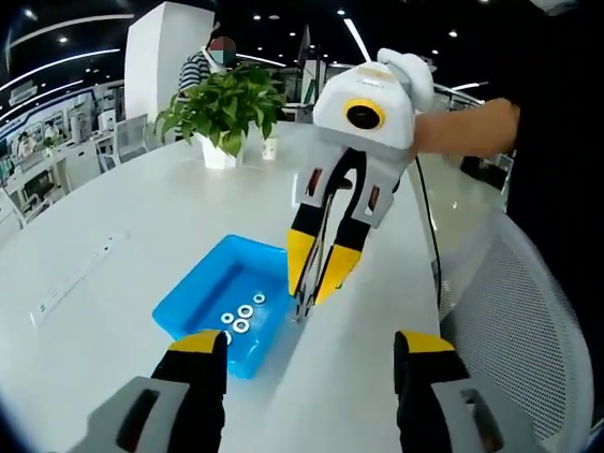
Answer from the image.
**Question:** the depth at the point at (174, 62) (millimetres)?
**Answer:** 2115 millimetres

**Question:** From the camera's point of view, is the point at (276, 303) or the point at (325, 342) farther away?
**Answer:** The point at (276, 303)

**Question:** Estimate the camera's range to the shallow blue plastic container near (224, 279). Answer in millimetres.
**Answer:** 306 millimetres

**Question:** Compare the small silvery metal washers near (242, 313) with the point at (317, 248): which one is closer to the camera?
**Answer:** The point at (317, 248)

**Question:** Straight-line distance, the small silvery metal washers near (242, 313) to the point at (317, 248) (millimetres)?
**Answer:** 153 millimetres

